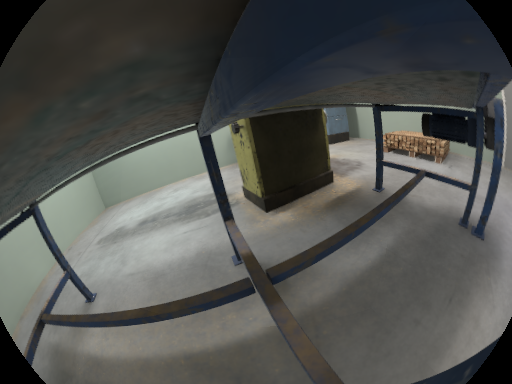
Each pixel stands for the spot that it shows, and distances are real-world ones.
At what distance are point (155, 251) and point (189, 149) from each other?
2428 mm

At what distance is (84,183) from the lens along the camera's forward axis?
2.066 meters

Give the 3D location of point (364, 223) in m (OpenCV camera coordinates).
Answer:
(0.385, 0.112, 0.518)

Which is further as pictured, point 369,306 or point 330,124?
point 330,124

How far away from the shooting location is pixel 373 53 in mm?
23

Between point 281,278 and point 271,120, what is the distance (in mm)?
1031

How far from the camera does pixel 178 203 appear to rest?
1.918m

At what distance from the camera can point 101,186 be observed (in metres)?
2.531

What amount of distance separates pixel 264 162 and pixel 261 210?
1.255 feet

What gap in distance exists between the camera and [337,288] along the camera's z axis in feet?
1.848

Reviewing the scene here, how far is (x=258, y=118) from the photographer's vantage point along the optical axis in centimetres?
109.7

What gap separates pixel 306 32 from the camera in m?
0.026

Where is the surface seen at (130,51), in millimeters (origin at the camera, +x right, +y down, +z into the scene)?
(-79, -88, 61)

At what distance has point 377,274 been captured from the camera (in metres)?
0.546

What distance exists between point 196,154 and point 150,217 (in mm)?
1774

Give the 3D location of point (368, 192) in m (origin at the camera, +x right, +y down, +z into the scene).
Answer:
(0.923, 0.004, 1.200)

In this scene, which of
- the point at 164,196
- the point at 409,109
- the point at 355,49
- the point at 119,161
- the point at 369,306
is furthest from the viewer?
the point at 119,161

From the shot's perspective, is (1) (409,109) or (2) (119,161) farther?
(2) (119,161)

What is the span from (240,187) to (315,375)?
1.869 meters

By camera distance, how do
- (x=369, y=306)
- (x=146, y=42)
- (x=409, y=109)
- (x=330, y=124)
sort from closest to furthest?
(x=146, y=42)
(x=369, y=306)
(x=409, y=109)
(x=330, y=124)

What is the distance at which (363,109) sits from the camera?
10.667 ft

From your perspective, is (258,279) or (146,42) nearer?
(146,42)

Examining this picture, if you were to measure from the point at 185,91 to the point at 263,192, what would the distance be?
1.083 m
